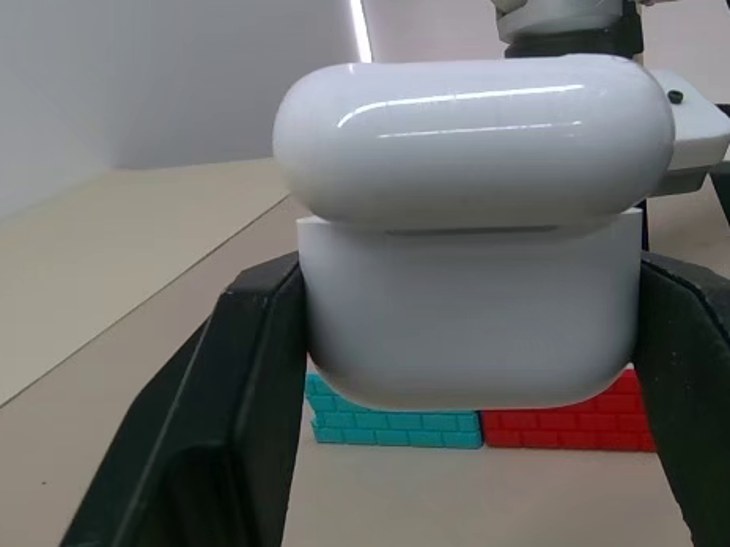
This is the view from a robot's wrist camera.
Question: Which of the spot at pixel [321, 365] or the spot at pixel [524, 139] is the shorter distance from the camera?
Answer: the spot at pixel [524, 139]

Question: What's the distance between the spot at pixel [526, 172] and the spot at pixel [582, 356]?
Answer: 30 mm

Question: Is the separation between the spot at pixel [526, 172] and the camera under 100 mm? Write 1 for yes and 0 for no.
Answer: 1

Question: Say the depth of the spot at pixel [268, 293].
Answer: 81 mm

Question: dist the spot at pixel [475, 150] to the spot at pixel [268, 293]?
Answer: 32 mm

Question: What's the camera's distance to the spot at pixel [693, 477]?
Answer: 72 mm

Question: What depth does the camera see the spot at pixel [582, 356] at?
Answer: 85 mm

